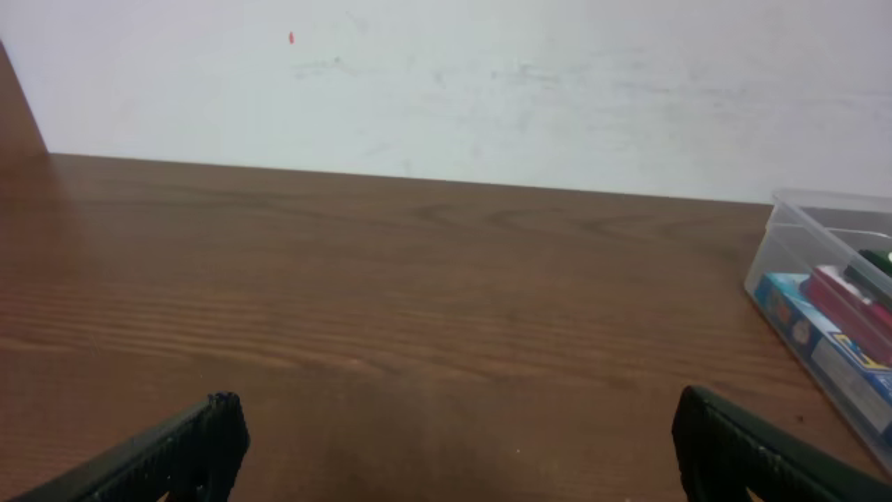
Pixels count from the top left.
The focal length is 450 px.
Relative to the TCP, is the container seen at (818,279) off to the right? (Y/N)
Y
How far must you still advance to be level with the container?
24.7 cm
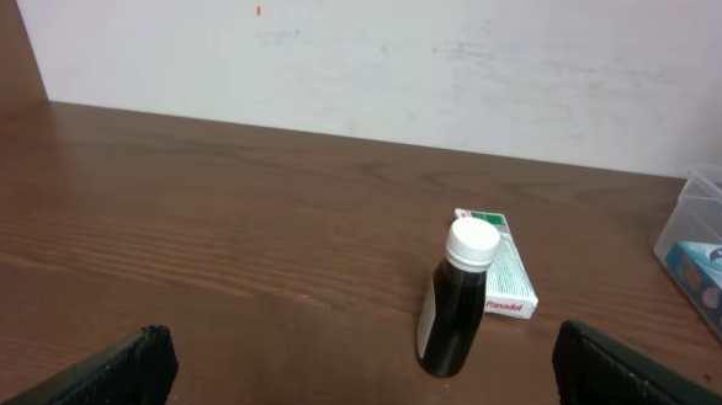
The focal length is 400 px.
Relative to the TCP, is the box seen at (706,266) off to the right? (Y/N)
Y
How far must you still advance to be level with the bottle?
12.1 cm
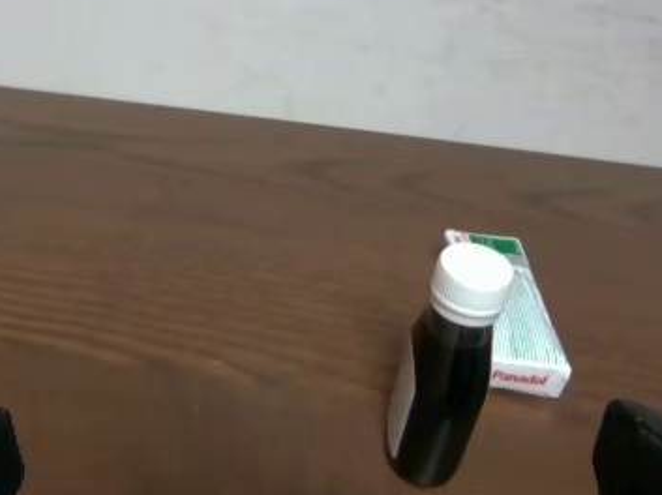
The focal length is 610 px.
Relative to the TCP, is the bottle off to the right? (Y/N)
Y
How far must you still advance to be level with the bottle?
12.1 cm
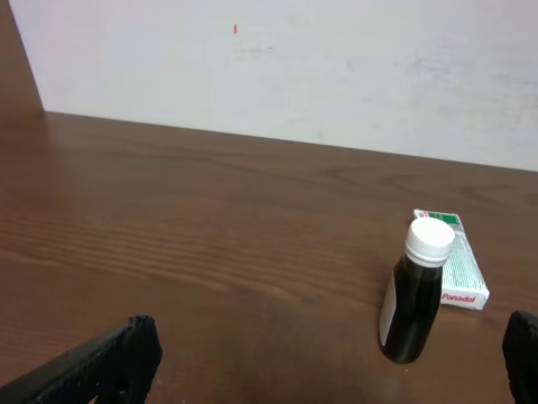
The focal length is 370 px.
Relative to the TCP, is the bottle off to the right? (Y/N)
Y
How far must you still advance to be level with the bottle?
12.3 cm
